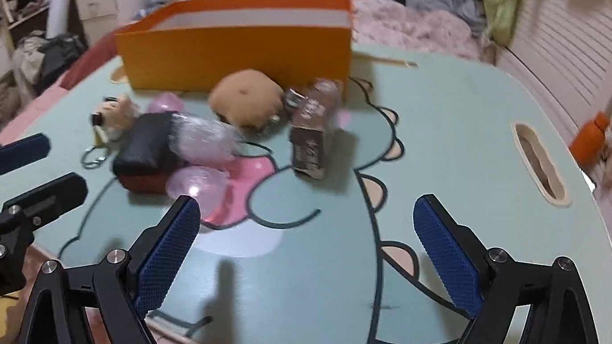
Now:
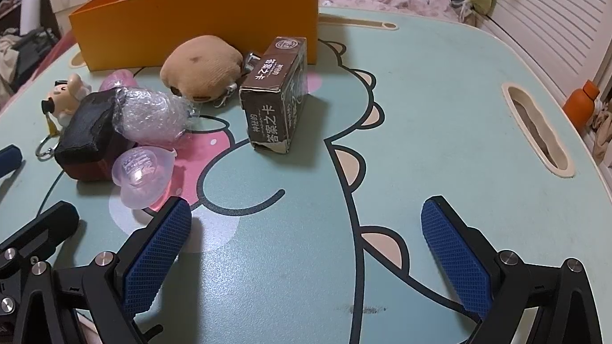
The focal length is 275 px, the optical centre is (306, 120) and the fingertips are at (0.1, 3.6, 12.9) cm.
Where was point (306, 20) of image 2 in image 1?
[340, 62]
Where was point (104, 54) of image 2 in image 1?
[148, 75]
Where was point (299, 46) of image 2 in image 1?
[337, 89]
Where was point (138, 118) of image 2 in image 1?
[195, 142]
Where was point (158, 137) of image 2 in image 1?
[212, 159]
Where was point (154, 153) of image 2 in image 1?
[209, 173]
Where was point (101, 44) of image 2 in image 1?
[145, 66]
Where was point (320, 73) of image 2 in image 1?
[349, 109]
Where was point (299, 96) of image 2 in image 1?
[333, 131]
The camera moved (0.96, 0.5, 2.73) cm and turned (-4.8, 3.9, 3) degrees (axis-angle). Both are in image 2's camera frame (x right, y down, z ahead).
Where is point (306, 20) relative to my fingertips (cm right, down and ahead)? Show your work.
Same point in image 1: (340, 62)
Lens distortion: too large to triangulate
Depth by eye ≈ 18.2 cm
Right of the camera ≈ 0.0 cm
Down from the camera ≈ -6.9 cm
From the fingertips = (right, down, depth) − fingertips = (0.0, -6.9, 18.2) − (0.1, 3.6, 12.9) = (-0.1, -10.5, 5.3) cm
Between the fingers? no
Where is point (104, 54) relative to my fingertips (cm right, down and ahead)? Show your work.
Same point in image 1: (148, 75)
Lens distortion: too large to triangulate
Depth by eye ≈ 20.1 cm
Right of the camera ≈ -19.0 cm
Down from the camera ≈ -6.2 cm
From the fingertips = (right, down, depth) − fingertips = (-19.0, -6.2, 20.1) − (0.1, 3.6, 12.9) = (-19.1, -9.8, 7.2) cm
Between the fingers? no
